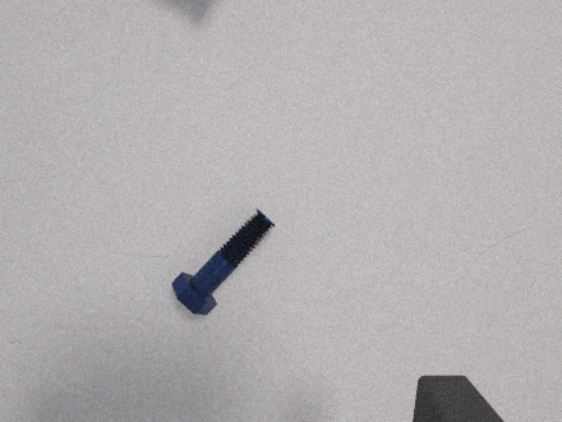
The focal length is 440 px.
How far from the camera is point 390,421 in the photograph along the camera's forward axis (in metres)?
0.146

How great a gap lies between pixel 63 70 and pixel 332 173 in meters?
0.087

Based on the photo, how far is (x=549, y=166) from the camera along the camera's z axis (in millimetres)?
143

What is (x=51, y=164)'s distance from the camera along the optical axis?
129 millimetres

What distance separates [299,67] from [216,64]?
0.025 meters

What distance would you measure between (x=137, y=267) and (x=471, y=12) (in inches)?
5.08

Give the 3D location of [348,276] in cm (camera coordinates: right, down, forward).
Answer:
(2.1, 2.1, 14.0)

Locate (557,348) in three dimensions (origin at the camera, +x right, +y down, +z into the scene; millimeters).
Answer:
(90, 45, 149)

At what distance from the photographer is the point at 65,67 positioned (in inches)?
5.00

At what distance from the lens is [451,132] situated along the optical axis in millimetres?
140

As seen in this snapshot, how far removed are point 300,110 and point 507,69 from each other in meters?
0.065

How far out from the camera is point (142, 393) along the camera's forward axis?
13.7 centimetres

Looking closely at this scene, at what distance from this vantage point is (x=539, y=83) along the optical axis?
14.1 cm

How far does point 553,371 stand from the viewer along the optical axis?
149 millimetres

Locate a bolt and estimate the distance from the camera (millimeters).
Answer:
[220, 266], 126 millimeters
